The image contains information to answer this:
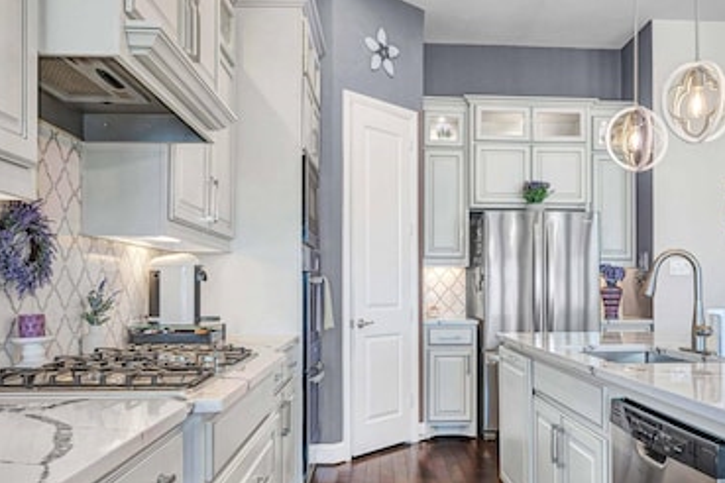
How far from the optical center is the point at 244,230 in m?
3.63

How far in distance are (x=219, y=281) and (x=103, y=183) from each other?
1.27 metres

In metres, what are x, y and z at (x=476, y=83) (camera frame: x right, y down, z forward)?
(1.02, -1.38, 5.93)

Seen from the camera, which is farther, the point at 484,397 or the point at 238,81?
the point at 484,397

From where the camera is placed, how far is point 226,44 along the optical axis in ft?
11.1

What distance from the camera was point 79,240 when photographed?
2.39m

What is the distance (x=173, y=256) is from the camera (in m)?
3.39

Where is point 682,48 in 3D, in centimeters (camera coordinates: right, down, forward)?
(255, -153, 520)

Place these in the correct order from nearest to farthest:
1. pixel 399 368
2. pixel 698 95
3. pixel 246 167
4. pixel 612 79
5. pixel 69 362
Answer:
pixel 69 362
pixel 698 95
pixel 246 167
pixel 399 368
pixel 612 79

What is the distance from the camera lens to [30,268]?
1955 mm

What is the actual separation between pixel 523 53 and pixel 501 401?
141 inches

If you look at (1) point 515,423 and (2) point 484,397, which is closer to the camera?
(1) point 515,423

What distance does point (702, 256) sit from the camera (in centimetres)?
505

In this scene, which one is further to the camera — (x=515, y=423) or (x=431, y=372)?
(x=431, y=372)

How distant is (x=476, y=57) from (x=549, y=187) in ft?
4.51

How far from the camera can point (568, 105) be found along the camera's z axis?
5.58 m

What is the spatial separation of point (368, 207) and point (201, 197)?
193 cm

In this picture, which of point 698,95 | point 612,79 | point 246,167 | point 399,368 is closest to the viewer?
point 698,95

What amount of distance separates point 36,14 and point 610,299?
4.81m

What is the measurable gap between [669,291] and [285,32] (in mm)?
3493

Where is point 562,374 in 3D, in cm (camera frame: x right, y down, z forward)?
(73, 48, 233)

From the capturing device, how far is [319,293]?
148 inches

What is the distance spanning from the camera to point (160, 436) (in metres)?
1.27
